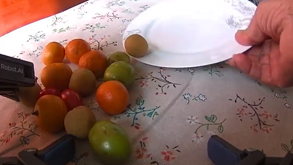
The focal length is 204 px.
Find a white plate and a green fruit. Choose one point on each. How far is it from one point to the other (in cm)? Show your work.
White plate: pixel (187, 31), depth ≈ 26.2 cm
Green fruit: pixel (109, 141), depth ≈ 13.1 cm
Gap in the image plane ≈ 14.1 cm
Depth gap = 26.2 - 13.1 = 13.1 cm
Total distance = sqrt(gap in the image plane^2 + depth gap^2) = sqrt(14.1^2 + 13.1^2) = 19.2 cm
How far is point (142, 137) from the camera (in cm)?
15.9
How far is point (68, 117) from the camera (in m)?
0.150
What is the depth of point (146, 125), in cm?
17.1
